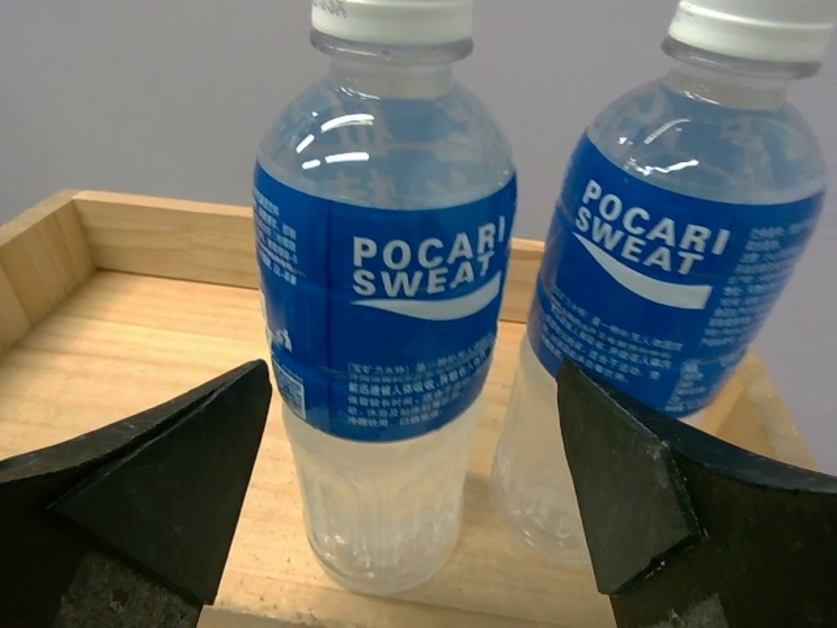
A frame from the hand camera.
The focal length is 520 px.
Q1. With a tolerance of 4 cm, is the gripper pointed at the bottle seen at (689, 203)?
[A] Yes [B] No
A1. B

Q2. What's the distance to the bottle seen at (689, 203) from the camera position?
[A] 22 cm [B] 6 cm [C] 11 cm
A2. C

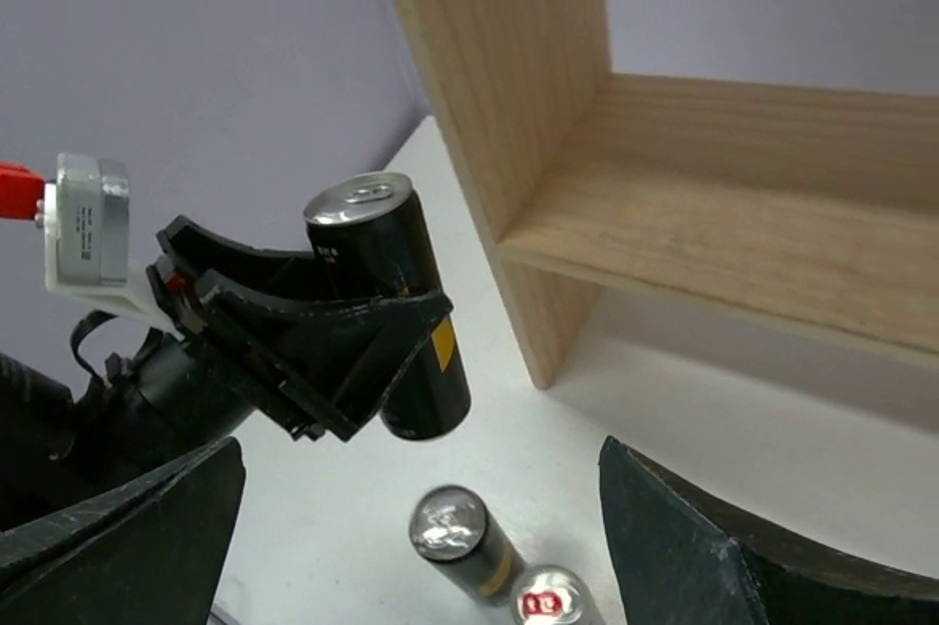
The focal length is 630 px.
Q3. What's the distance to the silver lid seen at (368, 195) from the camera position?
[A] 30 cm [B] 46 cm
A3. A

